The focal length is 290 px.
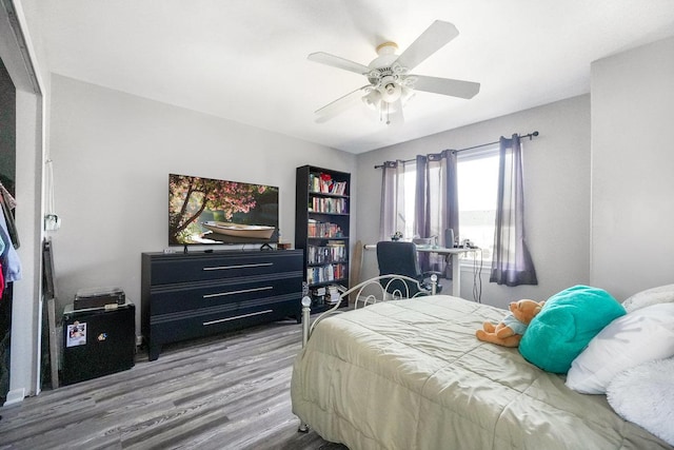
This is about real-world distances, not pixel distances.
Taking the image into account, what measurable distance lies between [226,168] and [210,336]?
1852 millimetres

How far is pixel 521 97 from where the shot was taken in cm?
277

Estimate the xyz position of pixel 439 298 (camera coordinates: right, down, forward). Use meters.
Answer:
(0.72, 0.52, 2.04)

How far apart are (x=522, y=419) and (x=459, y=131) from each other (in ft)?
11.2

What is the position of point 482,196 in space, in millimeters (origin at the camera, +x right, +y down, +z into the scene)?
(1705, -332, 3387)

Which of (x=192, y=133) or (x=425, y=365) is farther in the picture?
(x=192, y=133)

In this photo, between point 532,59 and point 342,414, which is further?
point 532,59

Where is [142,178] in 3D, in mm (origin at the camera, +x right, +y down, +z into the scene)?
(-1907, -455, 2844)

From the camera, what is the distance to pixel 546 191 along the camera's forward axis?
2.93 metres

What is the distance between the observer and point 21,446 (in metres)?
1.47

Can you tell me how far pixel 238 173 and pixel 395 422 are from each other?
10.2ft

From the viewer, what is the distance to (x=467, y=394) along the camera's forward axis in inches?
35.6

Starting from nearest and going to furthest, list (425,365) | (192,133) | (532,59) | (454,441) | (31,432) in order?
(454,441)
(425,365)
(31,432)
(532,59)
(192,133)

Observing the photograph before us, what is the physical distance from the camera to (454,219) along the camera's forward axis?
349 cm

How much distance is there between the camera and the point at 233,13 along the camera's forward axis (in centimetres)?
174

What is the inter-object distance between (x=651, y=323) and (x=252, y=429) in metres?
1.80

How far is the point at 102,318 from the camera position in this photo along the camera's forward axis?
218 centimetres

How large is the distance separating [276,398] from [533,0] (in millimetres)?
2826

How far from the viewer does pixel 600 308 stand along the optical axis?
3.44ft

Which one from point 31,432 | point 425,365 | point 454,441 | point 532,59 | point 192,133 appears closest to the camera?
point 454,441

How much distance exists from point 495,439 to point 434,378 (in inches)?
9.3

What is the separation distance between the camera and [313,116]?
10.7ft

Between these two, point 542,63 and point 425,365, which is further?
point 542,63
